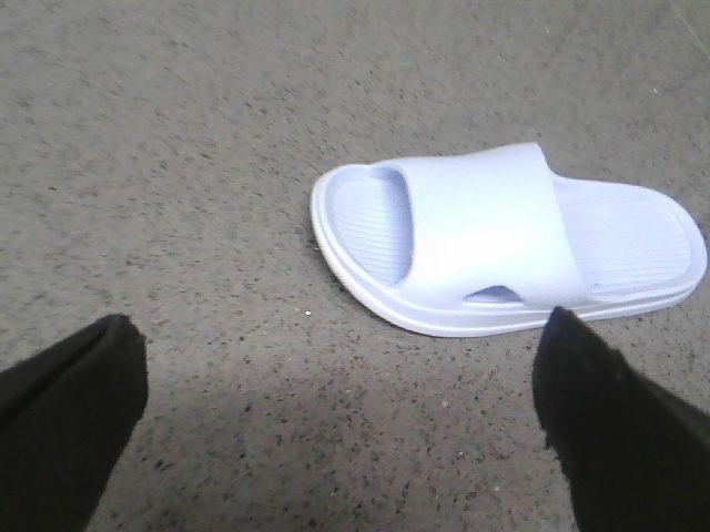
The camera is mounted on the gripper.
please estimate depth for the surface at [685, 266]
Roughly is fine. Use a full sentence.
Answer: From the look of it, the surface at [685, 266] is 322mm from the camera.
How far into the scene is the surface at [199, 503], counting from the camera? Roughly is fine. Use a full sentence.
Answer: From the lens, the surface at [199, 503] is about 227mm away.
Which is further into the scene, the surface at [620, 204] or the surface at [611, 159]? Use a full sentence.
Answer: Looking at the surface at [620, 204] and the surface at [611, 159], the one further back is the surface at [611, 159].
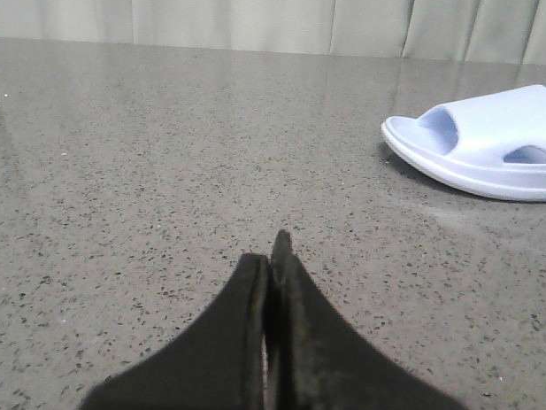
please estimate depth for the surface at [239, 335]
Roughly is fine. Use a full sentence.
Answer: From the look of it, the surface at [239, 335] is 77mm from the camera.
How far into the scene is the surface at [86, 167], counting from the camera? Roughly is fine. Use a full sentence.
Answer: From the lens, the surface at [86, 167] is about 321mm away.
Which is further into the scene, the surface at [520, 16] or the surface at [503, 379]? Use a full sentence.
Answer: Looking at the surface at [520, 16] and the surface at [503, 379], the one further back is the surface at [520, 16].
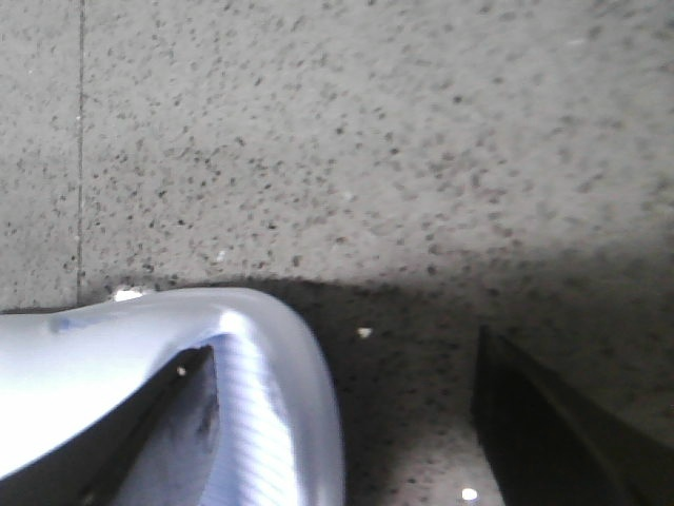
please estimate depth for the surface at [107, 57]
Roughly is fine. Use a full sentence.
Answer: From the look of it, the surface at [107, 57] is 204mm from the camera.
How far into the scene is the surface at [179, 246], counting from the camera? Roughly is fine. Use a full sentence.
Answer: From the lens, the surface at [179, 246] is about 184mm away.
Which is further into the scene, the surface at [456, 239] or the surface at [285, 80]? Use a full sentence.
Answer: Looking at the surface at [456, 239] and the surface at [285, 80], the one further back is the surface at [285, 80].
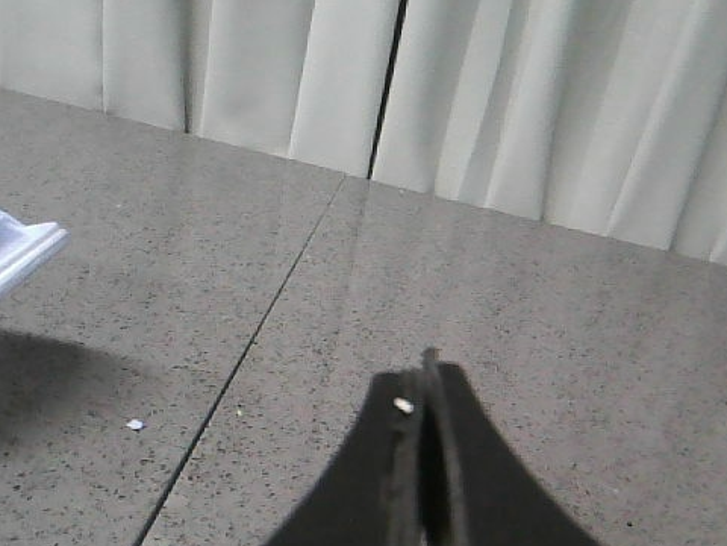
please estimate depth for the surface at [455, 422]
Roughly is fine. Use a full sentence.
Answer: From the look of it, the surface at [455, 422] is 94mm from the camera.
How far into the scene is the surface at [683, 504], counting from the camera? Roughly is fine. Use a full sentence.
Answer: From the lens, the surface at [683, 504] is about 433mm away.
Which is further into the scene, the surface at [599, 257] or the surface at [506, 429]? Use a full sentence.
Answer: Looking at the surface at [599, 257] and the surface at [506, 429], the one further back is the surface at [599, 257].
